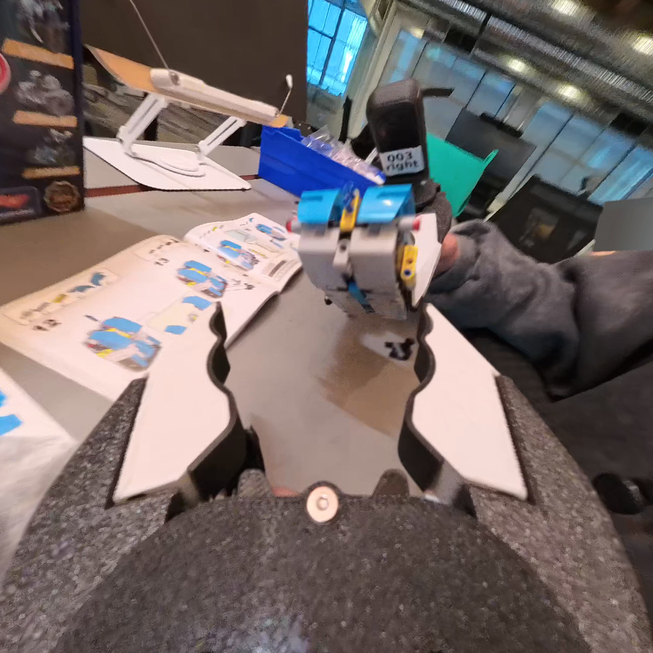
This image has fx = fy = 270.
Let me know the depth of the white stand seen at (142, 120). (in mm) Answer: 385 mm.
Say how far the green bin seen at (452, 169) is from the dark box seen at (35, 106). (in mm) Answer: 1510 mm.
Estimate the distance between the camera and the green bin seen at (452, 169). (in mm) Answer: 1325 mm.
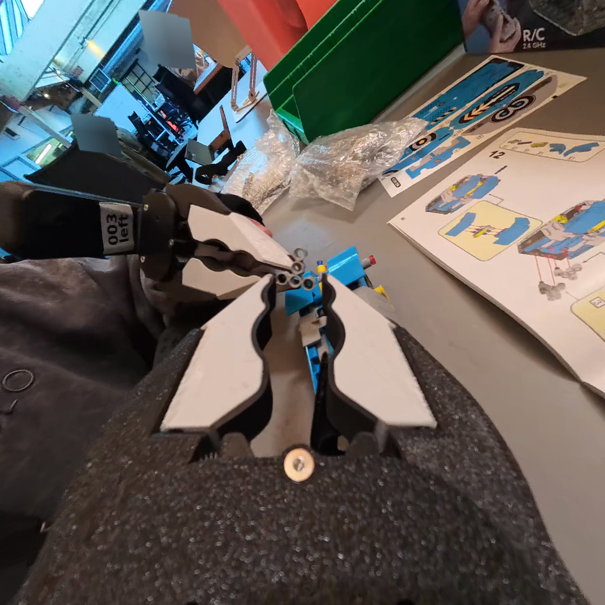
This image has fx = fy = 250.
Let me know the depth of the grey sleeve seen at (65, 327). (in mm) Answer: 318 mm.
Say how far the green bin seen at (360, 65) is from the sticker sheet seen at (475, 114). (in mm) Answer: 159 mm.
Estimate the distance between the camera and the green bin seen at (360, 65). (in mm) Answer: 319 mm.
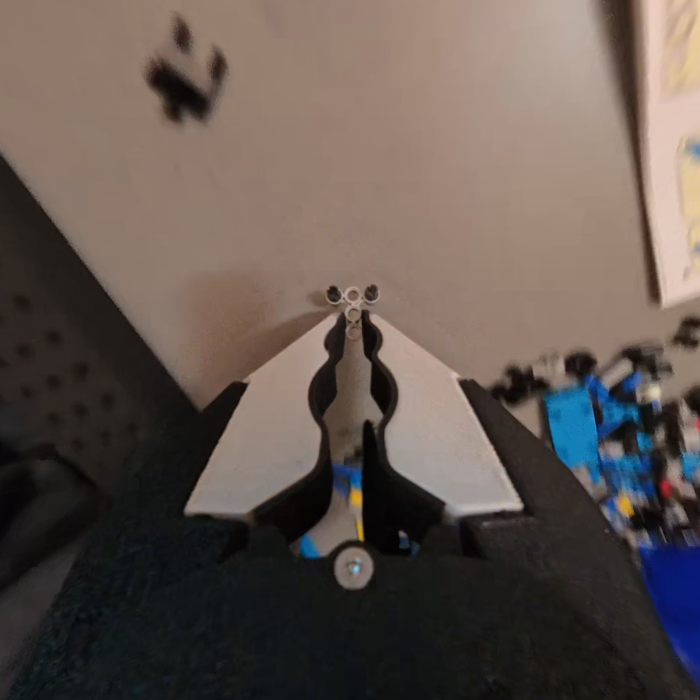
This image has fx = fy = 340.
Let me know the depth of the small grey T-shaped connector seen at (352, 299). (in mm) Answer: 147 mm.
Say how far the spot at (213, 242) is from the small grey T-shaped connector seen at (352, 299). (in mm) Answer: 82 mm.
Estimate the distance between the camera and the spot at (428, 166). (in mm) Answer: 149 mm.
